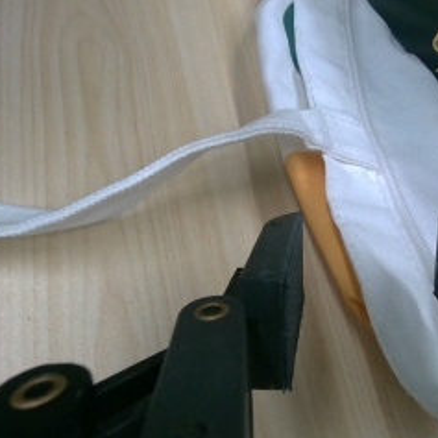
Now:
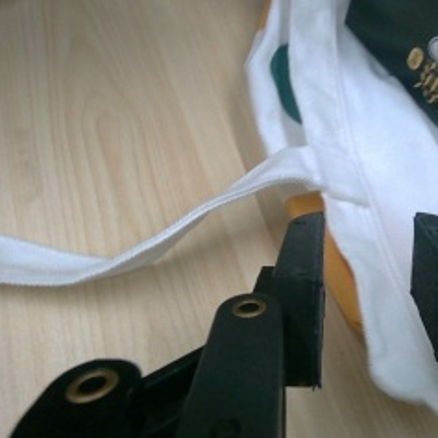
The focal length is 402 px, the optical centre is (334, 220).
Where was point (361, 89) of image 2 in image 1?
[379, 61]
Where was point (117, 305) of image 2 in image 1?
[70, 253]
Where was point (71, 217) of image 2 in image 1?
[30, 144]
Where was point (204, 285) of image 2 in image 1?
[176, 245]
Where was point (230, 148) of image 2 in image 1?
[227, 100]
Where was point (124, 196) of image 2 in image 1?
[98, 132]
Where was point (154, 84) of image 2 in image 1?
[151, 16]
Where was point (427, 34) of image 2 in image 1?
out of view
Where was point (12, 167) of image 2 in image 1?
out of view
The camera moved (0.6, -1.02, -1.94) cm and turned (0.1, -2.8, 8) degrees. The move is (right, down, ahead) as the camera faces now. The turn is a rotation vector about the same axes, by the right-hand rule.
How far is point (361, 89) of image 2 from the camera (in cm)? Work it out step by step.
Match in image 1: (379, 61)
Lens distortion: small
Without the rotation = (379, 61) rotated by (-0.1, 2.8, -8) degrees = (376, 55)
Parallax in y = 55 - 89 = -34 px
Pixels from centre = 55 - 220 = -165 px
Depth = (focal length * move down - pixels from centre * move ahead) / parallax = (402 * (-1.02) - (-165) * (-1.94)) / (-34) = (-410.04 - 320.1) / (-34) = -730.14 / (-34) = 21.5 cm
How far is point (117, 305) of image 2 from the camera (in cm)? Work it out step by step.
Match in image 1: (70, 253)
Lens distortion: small
Without the rotation = (70, 253) rotated by (-0.1, 2.8, -8) degrees = (104, 287)
Parallax in y = 287 - 305 = -18 px
Pixels from centre = 287 - 220 = 67 px
Depth = (focal length * move down - pixels from centre * move ahead) / parallax = (402 * (-1.02) - 67 * (-1.94)) / (-18) = (-410.04 - (-129.98)) / (-18) = -280.06 / (-18) = 15.6 cm
